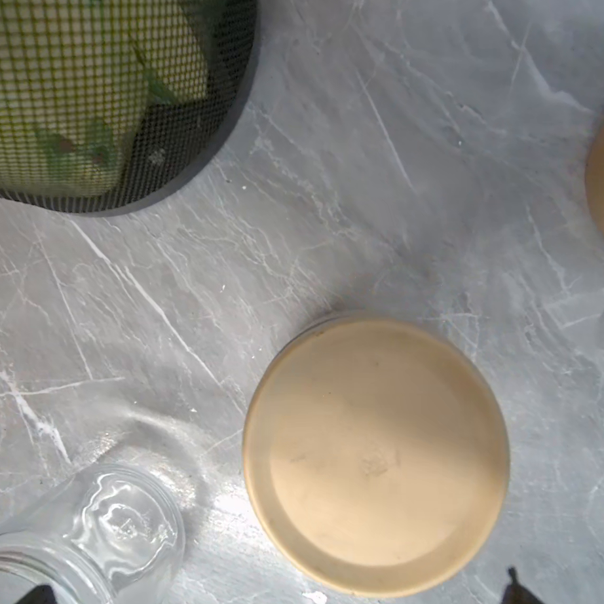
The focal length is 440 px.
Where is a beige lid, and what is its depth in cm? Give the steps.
Pixel: (377, 454)
Edges: (253, 397), (497, 519)
Size in the image = sqrt((497 - 253)**2 + (519 - 397)**2) = 273 px
True size ~ 8.3 cm
Distance from the camera = focal length * true size / size in the image = 440 * 8.3 / 273 = 13.4 cm
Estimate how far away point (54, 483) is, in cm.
28.1
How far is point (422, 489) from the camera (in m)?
0.137
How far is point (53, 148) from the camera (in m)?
0.166
